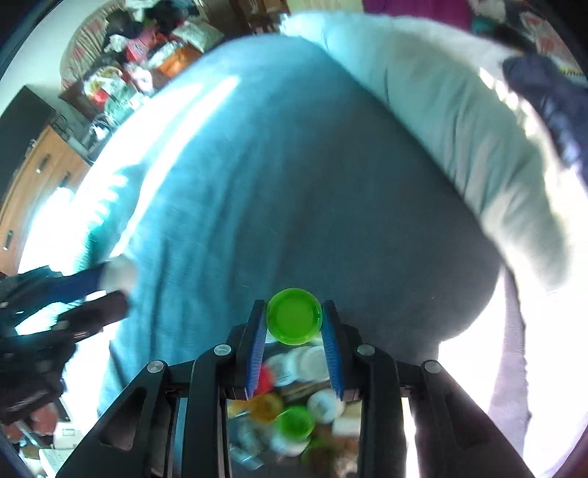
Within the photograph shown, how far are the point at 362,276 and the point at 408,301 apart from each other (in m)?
0.052

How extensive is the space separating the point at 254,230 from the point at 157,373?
0.198 meters

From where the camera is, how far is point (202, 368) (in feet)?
0.230

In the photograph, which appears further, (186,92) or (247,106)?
(186,92)

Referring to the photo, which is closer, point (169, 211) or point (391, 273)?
point (391, 273)

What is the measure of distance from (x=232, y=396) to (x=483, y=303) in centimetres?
23.2

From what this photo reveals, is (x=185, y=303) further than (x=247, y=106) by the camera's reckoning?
No

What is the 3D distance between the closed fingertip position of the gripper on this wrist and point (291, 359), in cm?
7.5

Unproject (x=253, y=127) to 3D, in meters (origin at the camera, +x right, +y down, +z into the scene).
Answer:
(-0.066, -0.200, 0.333)

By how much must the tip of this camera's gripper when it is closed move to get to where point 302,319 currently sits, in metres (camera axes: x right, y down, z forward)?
(0.004, 0.003, -0.007)

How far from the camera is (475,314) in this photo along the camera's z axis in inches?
6.34

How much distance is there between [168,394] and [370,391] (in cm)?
7.5

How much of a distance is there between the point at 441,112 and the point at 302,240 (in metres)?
0.215

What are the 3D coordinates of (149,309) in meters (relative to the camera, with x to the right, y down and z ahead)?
(-0.185, 0.077, 0.239)

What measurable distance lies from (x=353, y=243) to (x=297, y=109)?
259mm

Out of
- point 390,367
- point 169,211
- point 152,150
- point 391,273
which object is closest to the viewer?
point 390,367

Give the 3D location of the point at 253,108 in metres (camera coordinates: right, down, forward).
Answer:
(-0.074, -0.263, 0.361)

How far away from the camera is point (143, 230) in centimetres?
30.3

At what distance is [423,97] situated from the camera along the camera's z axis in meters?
0.187

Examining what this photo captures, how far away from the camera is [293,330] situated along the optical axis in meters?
0.121

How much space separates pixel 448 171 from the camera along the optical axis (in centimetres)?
19.5

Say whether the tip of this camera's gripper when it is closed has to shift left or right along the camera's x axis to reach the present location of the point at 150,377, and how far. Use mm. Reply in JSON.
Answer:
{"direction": "left", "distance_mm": 57}

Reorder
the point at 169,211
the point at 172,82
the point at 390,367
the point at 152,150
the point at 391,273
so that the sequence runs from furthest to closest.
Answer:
the point at 172,82, the point at 152,150, the point at 169,211, the point at 391,273, the point at 390,367

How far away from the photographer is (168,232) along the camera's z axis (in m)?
0.287

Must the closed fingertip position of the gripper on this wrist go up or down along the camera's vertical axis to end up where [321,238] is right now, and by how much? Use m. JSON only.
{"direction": "up", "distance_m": 0.047}

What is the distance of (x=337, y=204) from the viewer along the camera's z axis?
0.242 meters

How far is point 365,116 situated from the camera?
0.288 m
